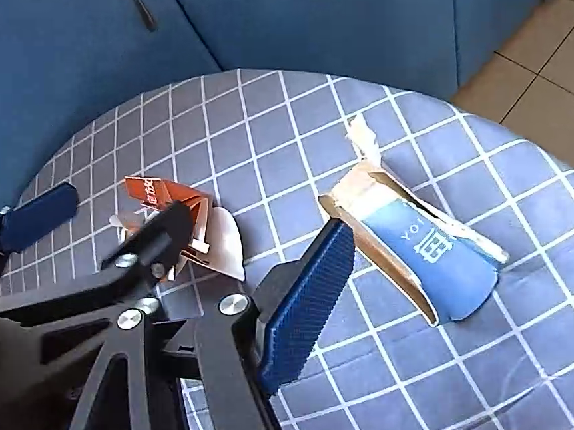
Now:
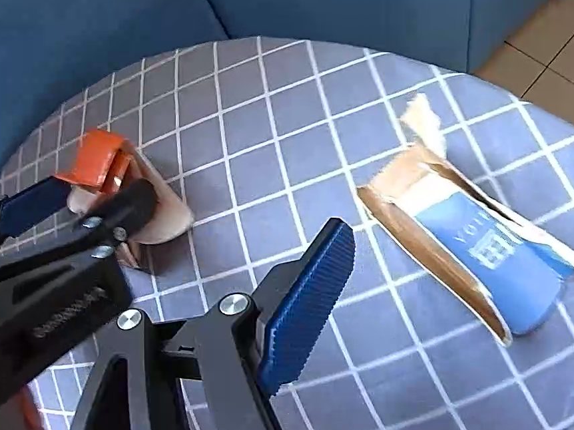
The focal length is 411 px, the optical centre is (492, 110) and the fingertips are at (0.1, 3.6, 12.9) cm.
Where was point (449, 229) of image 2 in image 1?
[395, 229]
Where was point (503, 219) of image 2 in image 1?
[434, 219]
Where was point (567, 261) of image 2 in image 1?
[490, 254]
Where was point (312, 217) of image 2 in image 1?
[285, 223]
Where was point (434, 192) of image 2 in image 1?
[380, 197]
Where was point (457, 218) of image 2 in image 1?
[403, 219]
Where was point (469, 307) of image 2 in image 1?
[408, 297]
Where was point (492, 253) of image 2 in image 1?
[433, 249]
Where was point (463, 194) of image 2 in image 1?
[401, 199]
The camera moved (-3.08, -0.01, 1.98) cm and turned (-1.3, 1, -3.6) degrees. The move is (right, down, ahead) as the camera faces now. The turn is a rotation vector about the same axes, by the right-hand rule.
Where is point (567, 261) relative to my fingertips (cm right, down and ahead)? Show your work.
In image 1: (490, 254)
Lens distortion: small
With the camera's turn undone = (490, 254) rotated by (1.3, -1, 3.6) degrees = (474, 243)
Disparity in x = 474 - 567 = -93 px
Pixels from centre = 474 - 492 = -18 px
Depth = (focal length * move right - pixels from centre * move ahead) / disparity = (411 * (-3.08) - (-18) * 1.98) / (-93) = (-1265.88 - (-35.64)) / (-93) = -1230.24 / (-93) = 13.2 cm
Right of the camera ~ 2.5 cm
Down from the camera ~ 5.2 cm
From the fingertips = (right, down, depth) - fingertips = (2.5, 5.2, 13.2) - (0.1, 3.6, 12.9) = (2.4, 1.6, 0.3) cm
Between the fingers? maybe
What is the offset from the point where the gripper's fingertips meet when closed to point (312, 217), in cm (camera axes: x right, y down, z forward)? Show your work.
In image 1: (285, 223)
Lens distortion: too large to triangulate
Depth ~ 14.6 cm
Right of the camera ~ -7.0 cm
Down from the camera ~ 4.2 cm
From the fingertips = (right, down, depth) - fingertips = (-7.0, 4.2, 14.6) - (0.1, 3.6, 12.9) = (-7.1, 0.6, 1.7) cm
Between the fingers? no
